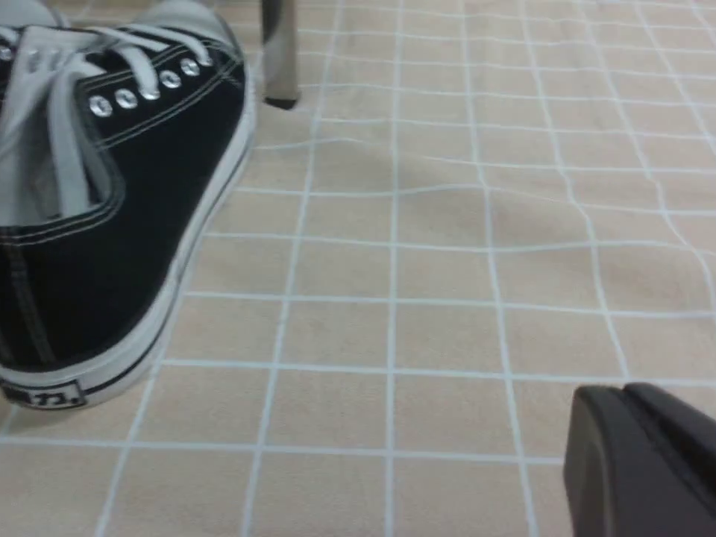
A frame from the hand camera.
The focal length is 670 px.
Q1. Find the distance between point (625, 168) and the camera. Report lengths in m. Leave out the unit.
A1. 0.39

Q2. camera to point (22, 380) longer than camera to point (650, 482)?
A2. Yes.

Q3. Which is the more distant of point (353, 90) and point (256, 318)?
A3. point (353, 90)

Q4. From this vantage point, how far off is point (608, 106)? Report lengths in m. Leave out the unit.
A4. 0.43

